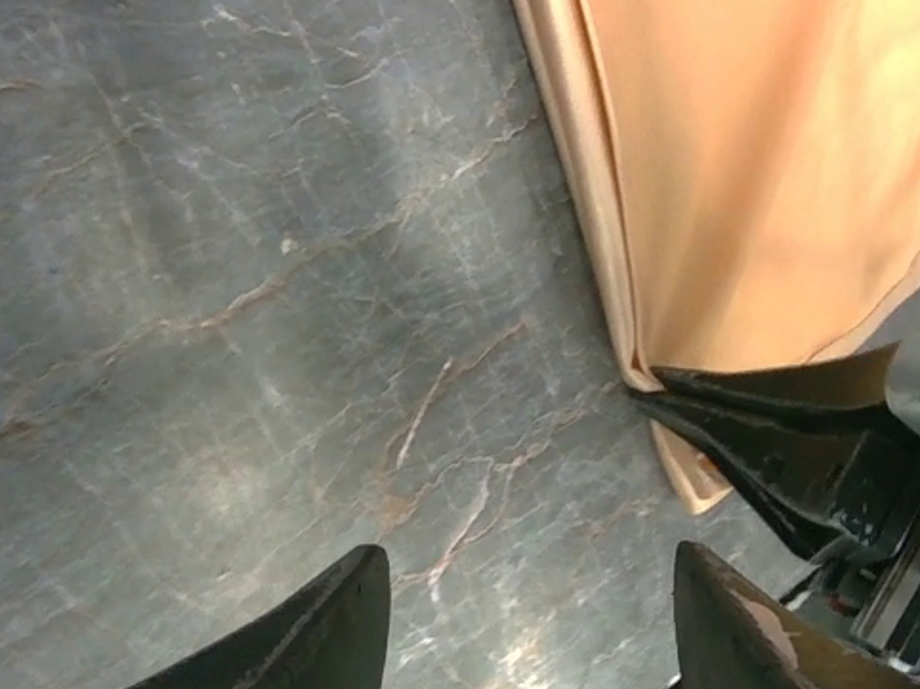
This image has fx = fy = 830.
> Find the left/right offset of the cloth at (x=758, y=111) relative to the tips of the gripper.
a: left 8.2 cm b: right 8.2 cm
b: right 8.2 cm
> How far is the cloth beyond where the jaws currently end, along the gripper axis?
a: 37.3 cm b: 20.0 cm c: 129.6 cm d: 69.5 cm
b: 20.0 cm
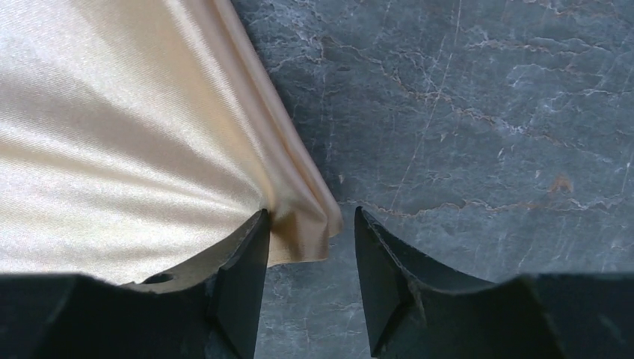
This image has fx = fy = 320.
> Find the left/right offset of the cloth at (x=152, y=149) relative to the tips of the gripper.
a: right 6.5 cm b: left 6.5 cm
b: left 6.5 cm
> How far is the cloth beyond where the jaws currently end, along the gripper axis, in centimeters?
1.2 cm
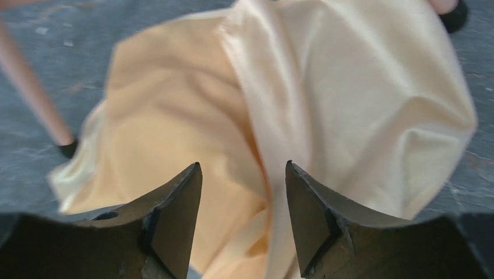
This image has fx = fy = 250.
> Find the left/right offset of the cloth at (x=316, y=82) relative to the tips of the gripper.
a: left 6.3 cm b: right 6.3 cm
b: right 6.3 cm
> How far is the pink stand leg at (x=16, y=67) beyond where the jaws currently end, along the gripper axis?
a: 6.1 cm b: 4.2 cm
a: 6.1 cm
